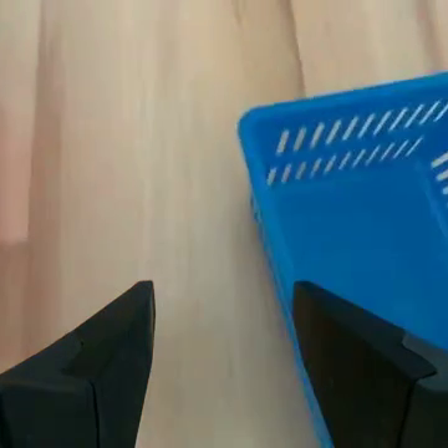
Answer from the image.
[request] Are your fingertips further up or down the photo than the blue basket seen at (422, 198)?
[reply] In the photo, the fingertips appear further down.
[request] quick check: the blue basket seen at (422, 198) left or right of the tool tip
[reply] I'd say right.
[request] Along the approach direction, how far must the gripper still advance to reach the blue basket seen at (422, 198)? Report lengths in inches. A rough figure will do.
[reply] 4 in forward.
